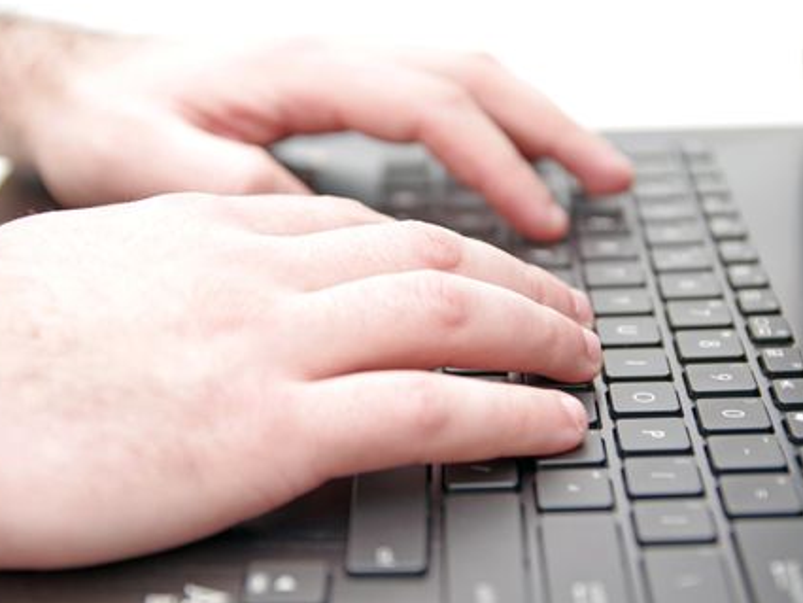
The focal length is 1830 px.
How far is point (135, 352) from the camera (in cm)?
40.1
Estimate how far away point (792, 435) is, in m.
0.41
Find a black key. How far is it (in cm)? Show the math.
Pixel: (388, 522)
Endpoints: (378, 573), (399, 467)
Apparent span = √((399 − 378)² + (573 − 467)²) = 108 px
Real span ≈ 2.3 cm
Depth = focal length × real span ÷ apparent span = 1830 × 2.3 ÷ 108 = 39.0 cm
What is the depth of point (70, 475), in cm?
38.2
